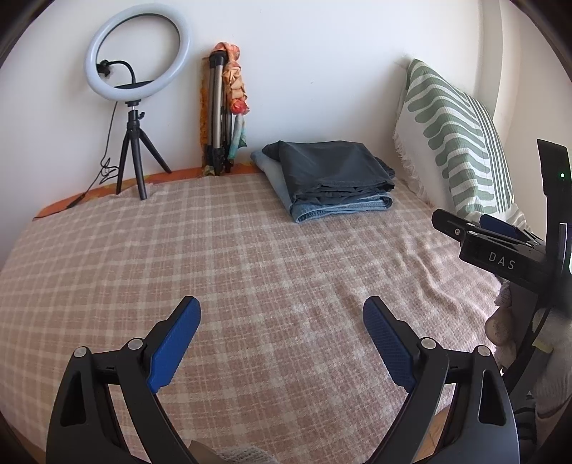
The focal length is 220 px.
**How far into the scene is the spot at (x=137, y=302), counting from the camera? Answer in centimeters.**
22.7

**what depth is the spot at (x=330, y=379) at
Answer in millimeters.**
186

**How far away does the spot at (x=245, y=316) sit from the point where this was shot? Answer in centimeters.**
23.7

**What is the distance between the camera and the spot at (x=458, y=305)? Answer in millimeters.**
248

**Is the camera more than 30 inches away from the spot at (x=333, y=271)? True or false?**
False.

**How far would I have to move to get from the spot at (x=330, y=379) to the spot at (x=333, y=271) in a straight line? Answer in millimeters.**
153

